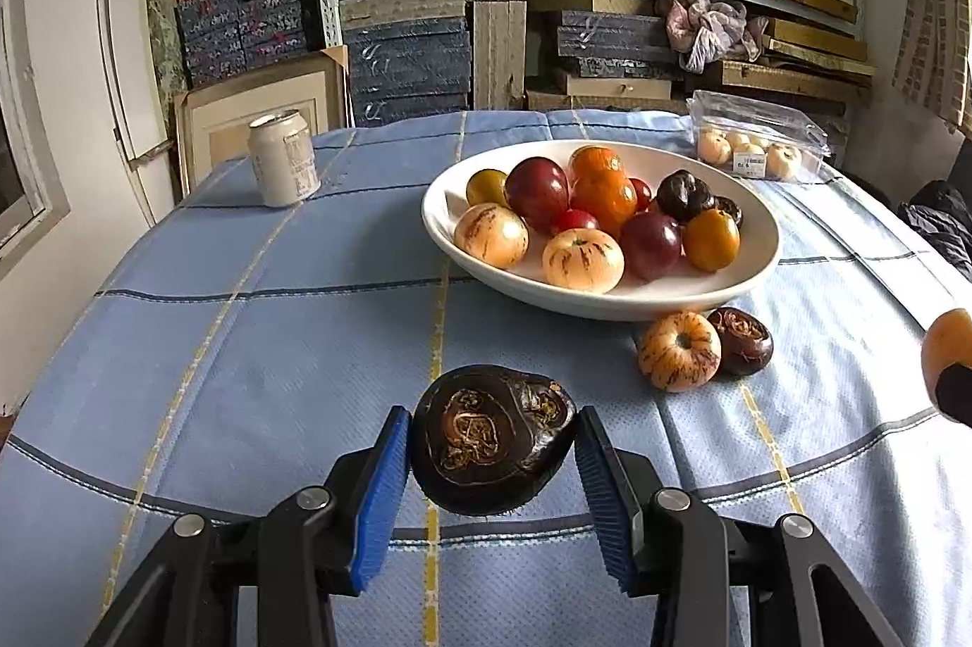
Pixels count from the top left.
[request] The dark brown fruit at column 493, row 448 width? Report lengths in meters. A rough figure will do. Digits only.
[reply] 0.04
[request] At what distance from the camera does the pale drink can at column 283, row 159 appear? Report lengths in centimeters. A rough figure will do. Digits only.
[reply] 36
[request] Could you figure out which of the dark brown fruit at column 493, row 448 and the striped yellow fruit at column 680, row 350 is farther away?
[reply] striped yellow fruit
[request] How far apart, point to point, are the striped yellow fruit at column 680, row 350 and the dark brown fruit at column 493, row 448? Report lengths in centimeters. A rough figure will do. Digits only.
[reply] 12
